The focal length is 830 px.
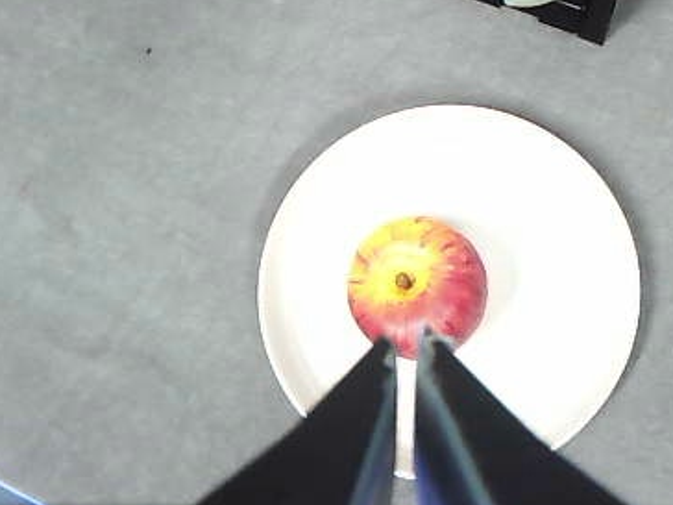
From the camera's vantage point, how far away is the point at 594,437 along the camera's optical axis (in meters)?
0.431

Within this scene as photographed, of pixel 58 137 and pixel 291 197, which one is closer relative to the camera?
pixel 291 197

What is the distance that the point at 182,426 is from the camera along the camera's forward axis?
47.0 centimetres

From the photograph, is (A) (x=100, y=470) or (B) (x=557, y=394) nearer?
(B) (x=557, y=394)

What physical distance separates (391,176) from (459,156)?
0.135ft

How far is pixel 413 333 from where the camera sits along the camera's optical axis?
0.406 meters

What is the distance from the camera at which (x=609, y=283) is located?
17.38 inches

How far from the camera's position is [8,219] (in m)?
0.518

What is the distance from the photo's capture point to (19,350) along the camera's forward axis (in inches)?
19.51

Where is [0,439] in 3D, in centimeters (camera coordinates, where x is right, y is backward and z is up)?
(-18.1, -48.5, -10.1)

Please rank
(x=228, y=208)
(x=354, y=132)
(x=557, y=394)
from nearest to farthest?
(x=557, y=394) → (x=354, y=132) → (x=228, y=208)

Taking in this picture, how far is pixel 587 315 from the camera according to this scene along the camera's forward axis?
44.5 centimetres

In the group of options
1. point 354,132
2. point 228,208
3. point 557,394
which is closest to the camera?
point 557,394

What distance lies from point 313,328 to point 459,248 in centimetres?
10.4

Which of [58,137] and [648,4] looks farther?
[58,137]

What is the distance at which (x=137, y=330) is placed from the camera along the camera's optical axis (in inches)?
19.20

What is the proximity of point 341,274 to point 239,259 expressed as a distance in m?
0.061

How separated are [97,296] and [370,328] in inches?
6.75

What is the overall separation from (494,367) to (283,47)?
23.3 centimetres

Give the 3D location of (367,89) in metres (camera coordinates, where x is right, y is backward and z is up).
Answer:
(0.018, -0.501, 0.099)

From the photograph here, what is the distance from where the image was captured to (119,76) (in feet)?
1.736

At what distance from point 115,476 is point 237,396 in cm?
7.5

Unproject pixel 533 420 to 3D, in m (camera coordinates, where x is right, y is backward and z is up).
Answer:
(0.103, -0.438, -0.088)
